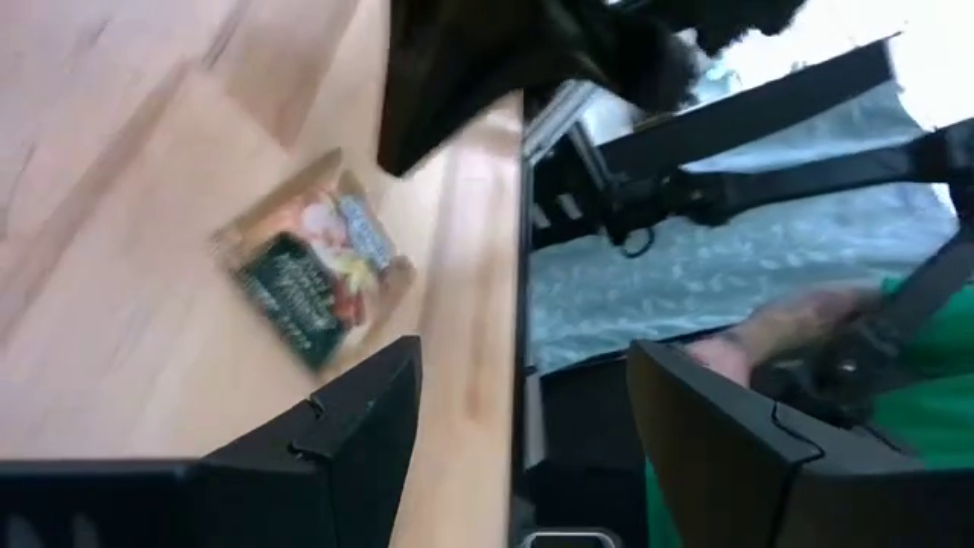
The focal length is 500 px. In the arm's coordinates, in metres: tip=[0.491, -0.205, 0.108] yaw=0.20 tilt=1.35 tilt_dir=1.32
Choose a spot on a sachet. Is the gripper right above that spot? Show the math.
Sachet: at (312, 274)
Where the gripper would land: (258, 438)
Error right in the image ≈ -0.005 m, after correcting for the viewing angle (in raw pixels, the point is right of the landing spot)
Error up in the image ≈ 0.055 m
Image right, in the arm's axes = (cos(yaw), sin(yaw)) = (cos(0.20), sin(0.20)) = (0.980, 0.199)
Image up, in the arm's axes = (-sin(yaw), cos(yaw)) = (-0.199, 0.980)
Move = error right · image right + error up · image up = -0.005 · (0.980, 0.199) + 0.055 · (-0.199, 0.980) = (-0.016, 0.053) m
New position = tip + move = (0.491, -0.205) + (-0.016, 0.053) = (0.475, -0.152) m
Distance to move = √((-0.016)² + 0.053²) = 0.055 m
Lined up (within 0.02 m)? 0.055 ≥ 0.02, so no
